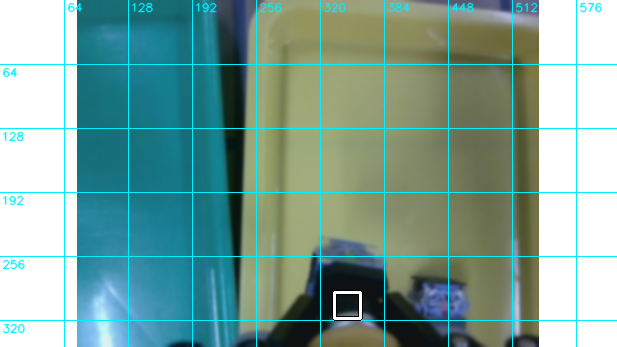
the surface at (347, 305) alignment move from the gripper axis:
Left 0.2 cm, then up 1.1 cm
